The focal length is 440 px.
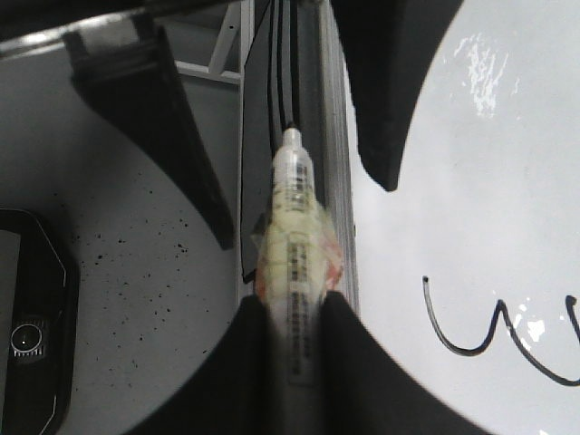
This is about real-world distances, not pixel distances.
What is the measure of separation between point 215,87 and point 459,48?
3.237 feet

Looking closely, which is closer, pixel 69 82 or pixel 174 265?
pixel 174 265

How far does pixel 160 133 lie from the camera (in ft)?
0.376

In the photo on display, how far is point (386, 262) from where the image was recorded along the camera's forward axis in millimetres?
298

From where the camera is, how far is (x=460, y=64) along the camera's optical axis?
0.303 m

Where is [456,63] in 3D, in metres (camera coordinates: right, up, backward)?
(0.111, 0.098, -0.304)

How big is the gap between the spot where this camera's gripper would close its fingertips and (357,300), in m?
0.193

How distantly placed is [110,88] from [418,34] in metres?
0.080

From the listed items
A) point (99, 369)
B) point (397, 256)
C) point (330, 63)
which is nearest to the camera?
point (397, 256)

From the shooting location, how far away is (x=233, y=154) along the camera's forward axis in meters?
1.168

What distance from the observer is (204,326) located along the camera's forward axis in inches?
40.67

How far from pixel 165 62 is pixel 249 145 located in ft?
1.946

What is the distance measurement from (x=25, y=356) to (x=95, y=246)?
0.305 meters

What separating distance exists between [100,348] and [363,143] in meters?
0.955

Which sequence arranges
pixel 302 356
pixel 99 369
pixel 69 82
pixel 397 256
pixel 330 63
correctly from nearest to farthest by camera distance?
pixel 302 356, pixel 397 256, pixel 330 63, pixel 99 369, pixel 69 82

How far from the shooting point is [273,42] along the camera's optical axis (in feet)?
1.947

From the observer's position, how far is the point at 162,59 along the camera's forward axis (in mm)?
102

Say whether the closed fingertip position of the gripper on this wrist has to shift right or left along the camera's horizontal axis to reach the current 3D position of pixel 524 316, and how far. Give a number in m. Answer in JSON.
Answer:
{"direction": "right", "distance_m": 0.126}

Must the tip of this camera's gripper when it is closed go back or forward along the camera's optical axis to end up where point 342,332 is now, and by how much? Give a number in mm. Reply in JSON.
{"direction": "back", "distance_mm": 25}

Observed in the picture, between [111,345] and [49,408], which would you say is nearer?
[49,408]

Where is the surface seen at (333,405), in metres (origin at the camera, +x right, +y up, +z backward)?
(0.008, -0.039, -0.089)

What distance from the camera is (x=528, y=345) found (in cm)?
24.2

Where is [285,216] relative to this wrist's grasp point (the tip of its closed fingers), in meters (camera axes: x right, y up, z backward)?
(-0.003, 0.029, -0.011)

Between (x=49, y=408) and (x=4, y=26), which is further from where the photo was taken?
(x=49, y=408)

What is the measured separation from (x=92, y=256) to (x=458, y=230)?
0.928m

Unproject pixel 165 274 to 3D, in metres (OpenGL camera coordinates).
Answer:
(-0.300, -0.154, -1.039)

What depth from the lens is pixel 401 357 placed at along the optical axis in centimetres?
27.8
